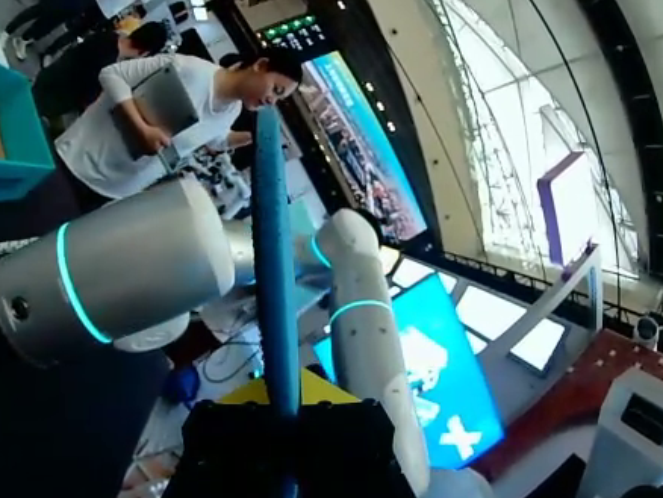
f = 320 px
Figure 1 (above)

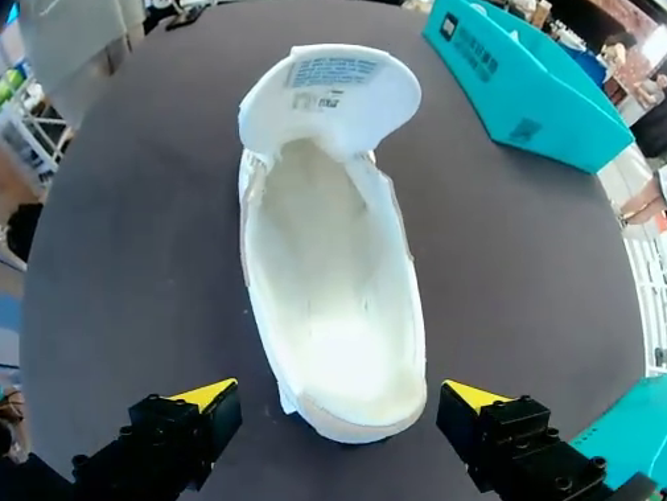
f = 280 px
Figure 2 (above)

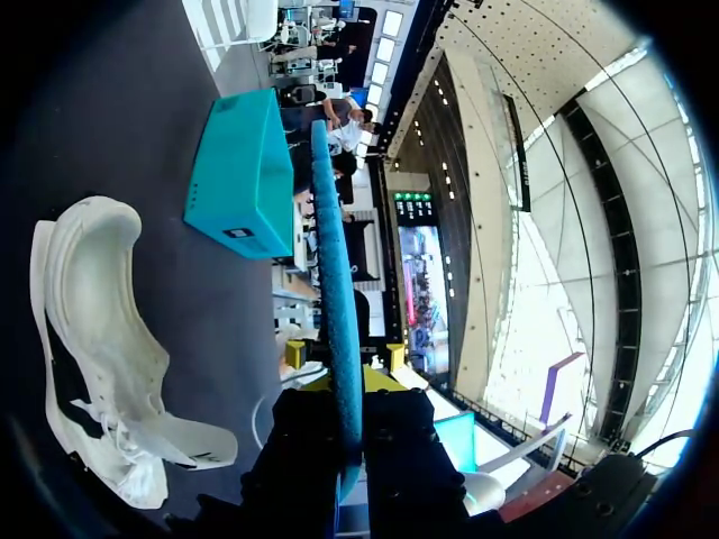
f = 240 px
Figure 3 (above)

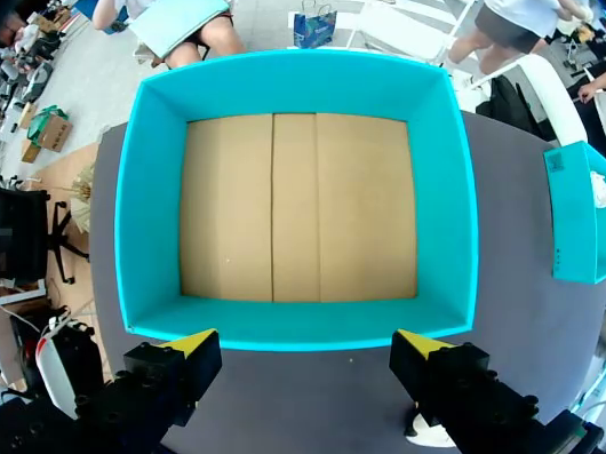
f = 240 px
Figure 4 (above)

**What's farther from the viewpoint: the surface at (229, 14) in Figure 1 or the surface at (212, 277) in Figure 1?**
My answer is the surface at (229, 14) in Figure 1.

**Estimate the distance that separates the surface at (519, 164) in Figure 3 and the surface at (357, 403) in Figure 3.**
Approximately 6108 mm.

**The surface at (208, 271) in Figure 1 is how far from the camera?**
It's 193 mm away.

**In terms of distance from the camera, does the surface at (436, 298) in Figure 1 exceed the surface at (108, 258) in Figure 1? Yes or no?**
yes

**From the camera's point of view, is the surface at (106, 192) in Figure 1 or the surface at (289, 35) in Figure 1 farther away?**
I'd go with the surface at (289, 35) in Figure 1.

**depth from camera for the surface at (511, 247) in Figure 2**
Its depth is about 261 mm.

